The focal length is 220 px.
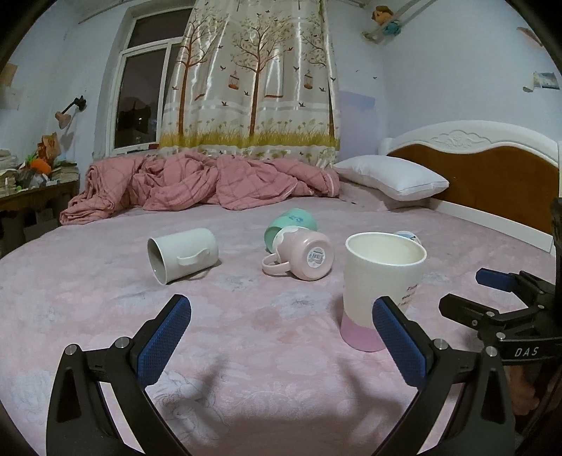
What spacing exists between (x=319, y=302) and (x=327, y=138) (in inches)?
49.14

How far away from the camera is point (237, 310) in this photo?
25.0 cm

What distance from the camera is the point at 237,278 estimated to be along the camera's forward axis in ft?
1.10

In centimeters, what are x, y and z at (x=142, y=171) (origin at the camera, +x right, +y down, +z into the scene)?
(-71.2, -32.9, 92.4)

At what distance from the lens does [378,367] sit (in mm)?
152

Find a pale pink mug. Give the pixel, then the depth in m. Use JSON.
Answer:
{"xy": [303, 254], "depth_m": 0.324}

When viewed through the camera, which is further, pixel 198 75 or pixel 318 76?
pixel 318 76

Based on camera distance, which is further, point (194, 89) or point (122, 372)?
point (194, 89)

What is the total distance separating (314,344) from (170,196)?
0.88 meters

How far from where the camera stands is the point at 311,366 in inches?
6.41

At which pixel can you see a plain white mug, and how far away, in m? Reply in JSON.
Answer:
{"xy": [181, 253], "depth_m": 0.304}

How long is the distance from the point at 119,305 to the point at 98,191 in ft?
2.76

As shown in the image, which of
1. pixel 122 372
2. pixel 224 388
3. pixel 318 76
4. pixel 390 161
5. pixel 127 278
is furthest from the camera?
pixel 318 76

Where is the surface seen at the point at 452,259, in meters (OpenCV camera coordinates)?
(0.386, 0.055, 0.367)

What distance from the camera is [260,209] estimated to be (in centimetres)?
87.9

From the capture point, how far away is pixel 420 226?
2.143 ft

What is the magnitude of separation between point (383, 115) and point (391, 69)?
0.43 meters

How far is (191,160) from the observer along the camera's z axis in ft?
3.29

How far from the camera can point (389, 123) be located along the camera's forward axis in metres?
1.36
